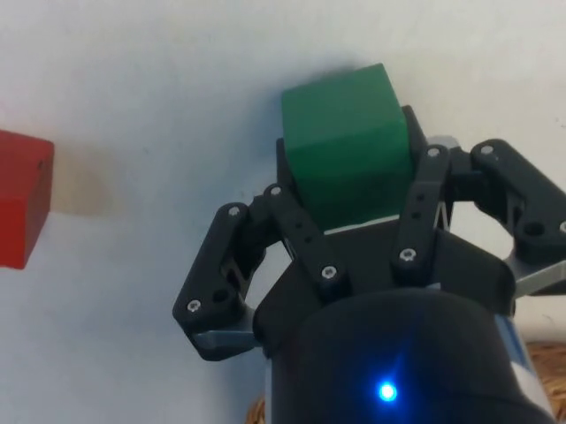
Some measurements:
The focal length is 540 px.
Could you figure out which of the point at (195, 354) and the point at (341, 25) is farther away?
point at (195, 354)

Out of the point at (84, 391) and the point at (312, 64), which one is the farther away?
point at (84, 391)

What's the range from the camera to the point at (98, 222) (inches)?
12.6

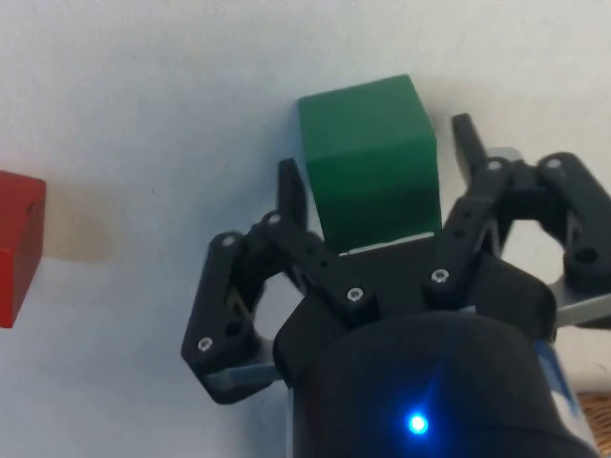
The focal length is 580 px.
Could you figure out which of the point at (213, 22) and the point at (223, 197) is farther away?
point at (223, 197)

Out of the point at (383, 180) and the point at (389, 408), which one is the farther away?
point at (383, 180)

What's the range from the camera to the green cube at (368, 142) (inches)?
8.3

